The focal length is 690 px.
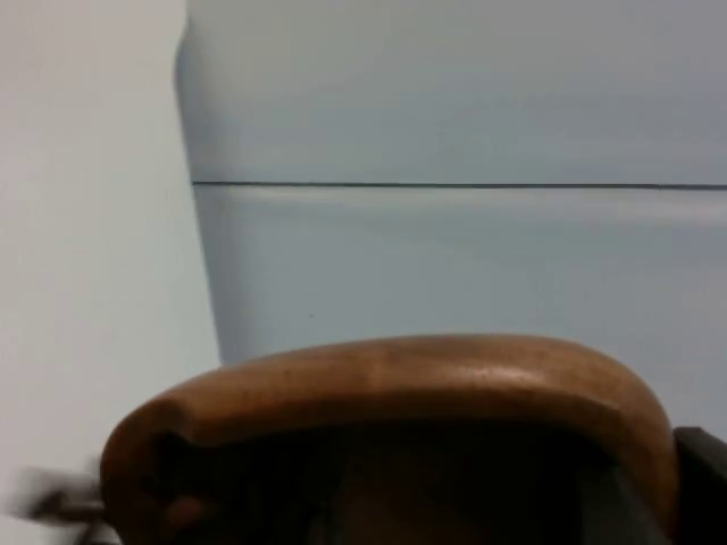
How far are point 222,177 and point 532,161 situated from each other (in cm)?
25.5

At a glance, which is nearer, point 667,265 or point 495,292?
point 667,265

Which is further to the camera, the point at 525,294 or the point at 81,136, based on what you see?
the point at 525,294

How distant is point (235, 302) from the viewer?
617 mm

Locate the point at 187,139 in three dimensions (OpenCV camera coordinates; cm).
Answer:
(-14.4, -12.7, 57.5)

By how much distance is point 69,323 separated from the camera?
452 mm

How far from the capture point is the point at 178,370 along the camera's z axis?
55.4 cm

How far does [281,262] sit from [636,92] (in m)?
0.30

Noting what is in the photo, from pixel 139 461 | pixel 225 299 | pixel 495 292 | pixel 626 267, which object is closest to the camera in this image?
pixel 139 461

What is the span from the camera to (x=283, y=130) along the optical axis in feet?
1.75

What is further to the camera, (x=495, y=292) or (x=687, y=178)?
(x=495, y=292)

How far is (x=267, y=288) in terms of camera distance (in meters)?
0.59

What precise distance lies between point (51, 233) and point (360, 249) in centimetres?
21.9

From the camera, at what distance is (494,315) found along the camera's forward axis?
0.51 m

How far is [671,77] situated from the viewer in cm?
42.0

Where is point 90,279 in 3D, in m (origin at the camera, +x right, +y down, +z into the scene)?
(-0.181, -0.008, 0.465)

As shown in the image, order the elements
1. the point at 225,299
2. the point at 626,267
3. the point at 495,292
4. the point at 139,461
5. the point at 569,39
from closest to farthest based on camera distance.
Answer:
the point at 139,461 < the point at 569,39 < the point at 626,267 < the point at 495,292 < the point at 225,299

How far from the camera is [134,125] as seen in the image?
0.49 meters

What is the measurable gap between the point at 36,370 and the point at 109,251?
0.09m

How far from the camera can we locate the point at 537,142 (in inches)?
18.06

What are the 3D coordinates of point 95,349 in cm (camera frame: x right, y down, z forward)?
(-18.1, 3.9, 47.3)

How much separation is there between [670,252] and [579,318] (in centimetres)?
7.4

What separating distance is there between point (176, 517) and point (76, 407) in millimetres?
391
